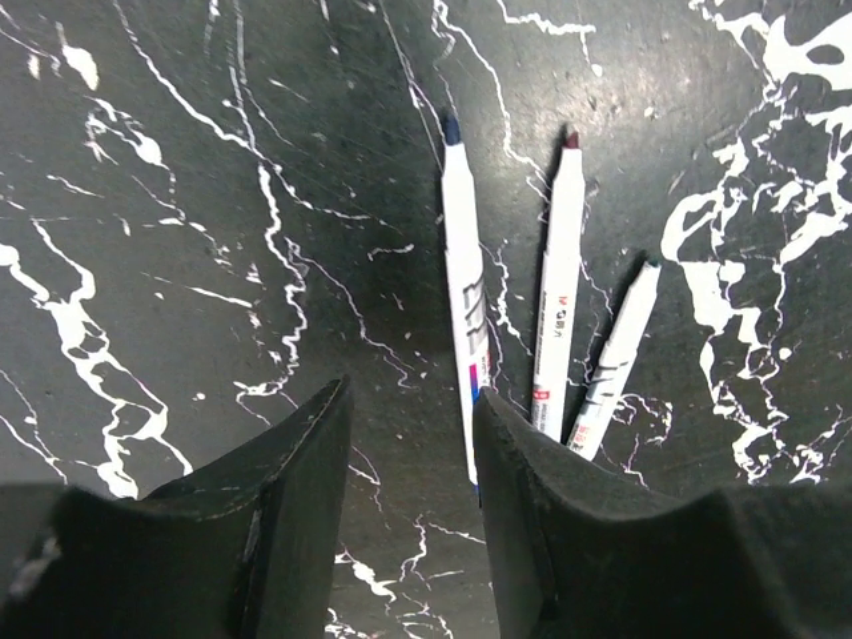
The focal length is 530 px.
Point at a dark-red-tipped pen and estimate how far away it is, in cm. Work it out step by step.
Location: (559, 286)
Edge pixels: (539, 285), (576, 288)
Size in pixels = √((576 - 539)² + (288 - 285)²) = 37 px
Actual size ≈ 1.0 cm
Distance from the camera = focal length · actual size / size in pixels = 530 · 1.0 / 37 = 14.3 cm
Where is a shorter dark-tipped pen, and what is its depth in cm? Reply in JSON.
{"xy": [615, 353], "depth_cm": 16.3}
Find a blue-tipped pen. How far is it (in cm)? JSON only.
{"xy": [462, 286], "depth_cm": 14.6}
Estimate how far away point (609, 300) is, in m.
0.16
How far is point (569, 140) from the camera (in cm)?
12.9
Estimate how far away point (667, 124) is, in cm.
13.3
